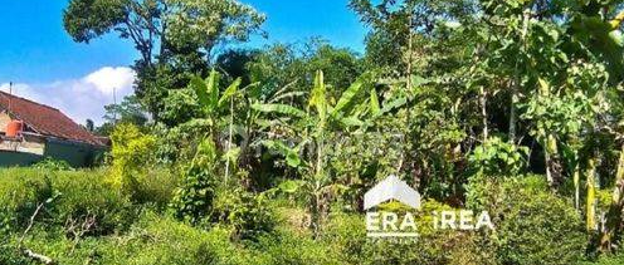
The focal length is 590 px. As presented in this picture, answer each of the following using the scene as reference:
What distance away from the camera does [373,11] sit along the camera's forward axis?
8316mm

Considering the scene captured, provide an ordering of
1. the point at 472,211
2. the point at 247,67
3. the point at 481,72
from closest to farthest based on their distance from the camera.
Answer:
the point at 472,211 < the point at 481,72 < the point at 247,67

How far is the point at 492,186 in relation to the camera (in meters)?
6.46

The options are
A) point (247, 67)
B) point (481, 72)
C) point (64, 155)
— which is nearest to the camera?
point (481, 72)

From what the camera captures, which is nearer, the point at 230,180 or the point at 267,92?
the point at 230,180

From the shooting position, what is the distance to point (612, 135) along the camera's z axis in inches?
297

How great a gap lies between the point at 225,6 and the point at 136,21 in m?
4.56

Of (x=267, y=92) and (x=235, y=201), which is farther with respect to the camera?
(x=267, y=92)

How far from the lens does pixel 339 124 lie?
839 centimetres

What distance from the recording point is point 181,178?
8165mm

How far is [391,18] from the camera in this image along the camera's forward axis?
824 centimetres

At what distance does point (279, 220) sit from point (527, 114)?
3371mm

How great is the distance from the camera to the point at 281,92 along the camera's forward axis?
34.5ft

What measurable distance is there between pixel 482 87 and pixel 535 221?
2823 mm

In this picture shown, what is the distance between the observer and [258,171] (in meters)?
10.0

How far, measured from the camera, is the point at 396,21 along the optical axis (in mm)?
8157

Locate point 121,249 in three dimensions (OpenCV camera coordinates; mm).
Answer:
(-2018, 1239, 6193)

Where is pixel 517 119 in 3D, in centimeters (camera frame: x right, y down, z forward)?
(303, -18, 867)

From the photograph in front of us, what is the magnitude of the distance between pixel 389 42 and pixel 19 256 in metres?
5.67

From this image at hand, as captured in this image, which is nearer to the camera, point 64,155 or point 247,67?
point 247,67

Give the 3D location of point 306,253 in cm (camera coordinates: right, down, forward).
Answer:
(-6, 123, 594)

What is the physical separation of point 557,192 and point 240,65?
15.9 m

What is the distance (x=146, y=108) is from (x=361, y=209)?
15.4 metres
